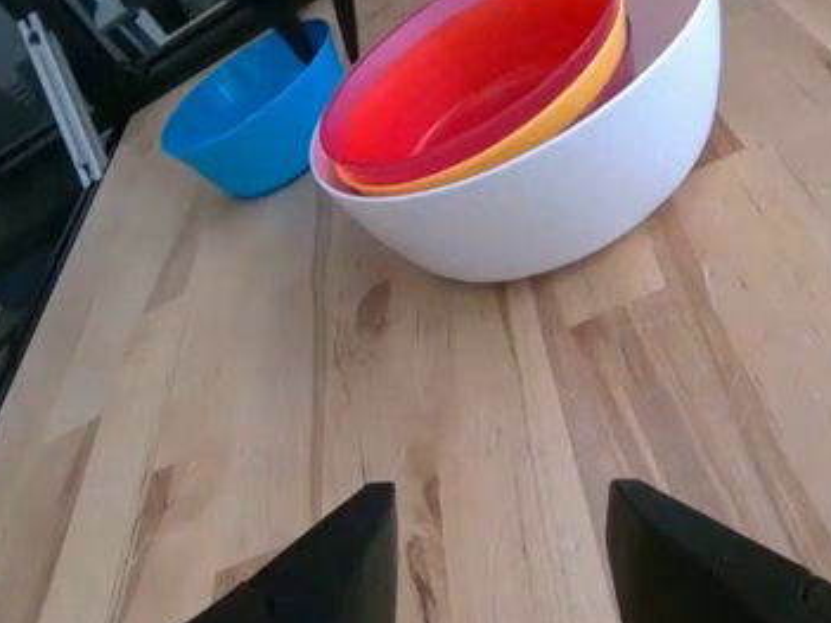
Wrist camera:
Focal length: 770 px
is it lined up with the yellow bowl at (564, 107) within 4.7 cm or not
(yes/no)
No
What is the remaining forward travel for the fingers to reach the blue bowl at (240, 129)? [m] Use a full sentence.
Ignoring sideways offset, the blue bowl at (240, 129) is ahead of the fingertips along the approach axis by 0.325 m.
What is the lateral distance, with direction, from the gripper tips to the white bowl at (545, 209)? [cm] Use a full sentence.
Measured sideways from the fingers, the position of the white bowl at (545, 209) is 2.6 cm right.
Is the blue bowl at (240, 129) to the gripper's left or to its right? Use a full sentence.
The side of the gripper that the blue bowl at (240, 129) is on is the left.
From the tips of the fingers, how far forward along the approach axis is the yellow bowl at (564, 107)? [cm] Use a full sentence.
The gripper's remaining advance to be level with the yellow bowl at (564, 107) is 15.5 cm.
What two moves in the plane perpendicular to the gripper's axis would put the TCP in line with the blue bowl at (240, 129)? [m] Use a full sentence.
The alignment correction needed for the blue bowl at (240, 129) in the gripper's frame is 0.111 m left and 0.037 m up.
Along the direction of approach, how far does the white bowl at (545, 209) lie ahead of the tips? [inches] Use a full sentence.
Ignoring sideways offset, the white bowl at (545, 209) is ahead of the fingertips along the approach axis by 6.1 in.
